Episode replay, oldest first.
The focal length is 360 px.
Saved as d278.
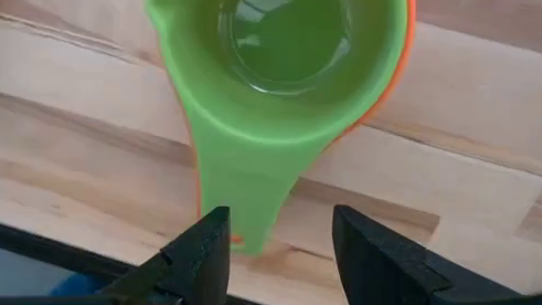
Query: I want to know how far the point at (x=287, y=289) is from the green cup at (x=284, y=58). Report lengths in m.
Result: Measured point to point, the point at (x=287, y=289) and the green cup at (x=284, y=58) are 0.142 meters apart.
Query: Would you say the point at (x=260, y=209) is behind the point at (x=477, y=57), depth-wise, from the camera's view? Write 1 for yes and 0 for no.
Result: 0
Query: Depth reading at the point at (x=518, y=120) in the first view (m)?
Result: The point at (x=518, y=120) in the first view sits 0.174 meters from the camera.
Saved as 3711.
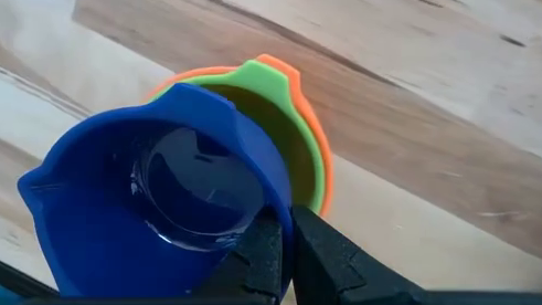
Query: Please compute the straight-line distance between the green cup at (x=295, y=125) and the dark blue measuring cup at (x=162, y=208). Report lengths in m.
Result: The real-world distance between the green cup at (x=295, y=125) and the dark blue measuring cup at (x=162, y=208) is approximately 0.061 meters.
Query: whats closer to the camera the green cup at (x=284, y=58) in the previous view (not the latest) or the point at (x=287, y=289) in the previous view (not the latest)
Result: Comparing the green cup at (x=284, y=58) in the previous view (not the latest) and the point at (x=287, y=289) in the previous view (not the latest), the smaller distance from the camera belongs to the green cup at (x=284, y=58) in the previous view (not the latest).
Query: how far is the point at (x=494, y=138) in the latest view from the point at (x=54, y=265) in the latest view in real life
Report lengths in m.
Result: As the crow flies, the point at (x=54, y=265) in the latest view to the point at (x=494, y=138) in the latest view is 0.192 meters.
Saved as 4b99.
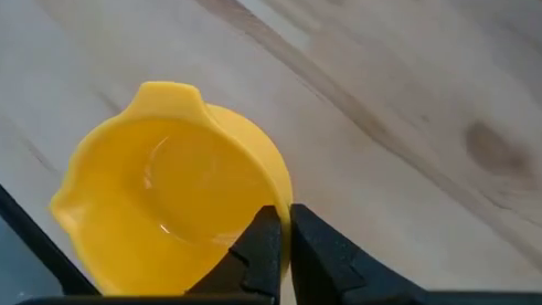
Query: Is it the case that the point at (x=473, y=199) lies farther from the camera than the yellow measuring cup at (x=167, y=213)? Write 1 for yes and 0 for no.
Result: 1
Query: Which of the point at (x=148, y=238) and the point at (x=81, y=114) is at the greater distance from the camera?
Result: Of the point at (x=148, y=238) and the point at (x=81, y=114), the one with the larger depth is the point at (x=81, y=114).
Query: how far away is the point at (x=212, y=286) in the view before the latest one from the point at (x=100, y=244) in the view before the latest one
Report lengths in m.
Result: The distance from the point at (x=100, y=244) in the view before the latest one to the point at (x=212, y=286) in the view before the latest one is 0.076 meters.
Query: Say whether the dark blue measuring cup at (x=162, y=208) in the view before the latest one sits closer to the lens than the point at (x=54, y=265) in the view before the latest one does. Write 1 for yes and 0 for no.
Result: 0
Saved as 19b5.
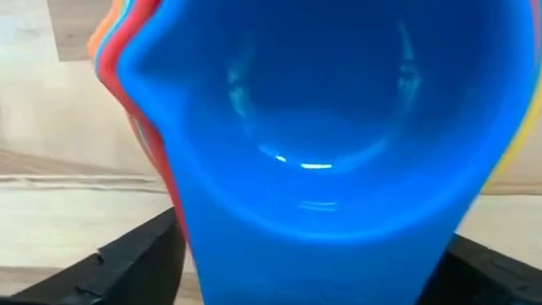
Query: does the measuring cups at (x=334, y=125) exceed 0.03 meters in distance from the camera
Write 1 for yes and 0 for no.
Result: 1
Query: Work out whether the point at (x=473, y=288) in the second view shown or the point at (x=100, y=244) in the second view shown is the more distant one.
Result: Between the point at (x=473, y=288) in the second view shown and the point at (x=100, y=244) in the second view shown, the greater distance from the camera belongs to the point at (x=473, y=288) in the second view shown.
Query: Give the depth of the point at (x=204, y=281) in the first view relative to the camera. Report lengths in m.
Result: The range from the camera to the point at (x=204, y=281) in the first view is 0.068 meters.
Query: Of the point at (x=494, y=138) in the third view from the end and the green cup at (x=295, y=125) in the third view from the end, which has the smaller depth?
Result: The nearer to the camera, of the point at (x=494, y=138) in the third view from the end and the green cup at (x=295, y=125) in the third view from the end, is the green cup at (x=295, y=125) in the third view from the end.
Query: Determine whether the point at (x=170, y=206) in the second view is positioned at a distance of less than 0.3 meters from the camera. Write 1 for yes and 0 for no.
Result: 1
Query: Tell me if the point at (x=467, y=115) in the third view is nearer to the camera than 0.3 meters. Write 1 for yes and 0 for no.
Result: 1
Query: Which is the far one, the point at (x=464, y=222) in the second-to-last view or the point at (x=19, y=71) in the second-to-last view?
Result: Checking the point at (x=464, y=222) in the second-to-last view against the point at (x=19, y=71) in the second-to-last view, the farther from the camera turns out to be the point at (x=19, y=71) in the second-to-last view.
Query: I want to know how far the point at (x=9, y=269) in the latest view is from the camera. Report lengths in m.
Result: The depth at the point at (x=9, y=269) in the latest view is 0.155 meters.
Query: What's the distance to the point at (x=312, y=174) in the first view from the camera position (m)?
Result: From the lens, the point at (x=312, y=174) in the first view is about 0.196 meters away.
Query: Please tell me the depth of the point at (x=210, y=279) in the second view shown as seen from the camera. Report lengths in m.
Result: In camera coordinates, the point at (x=210, y=279) in the second view shown has a depth of 0.062 meters.
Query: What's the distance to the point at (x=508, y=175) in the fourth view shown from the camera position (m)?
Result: The distance between the lens and the point at (x=508, y=175) in the fourth view shown is 0.134 meters.
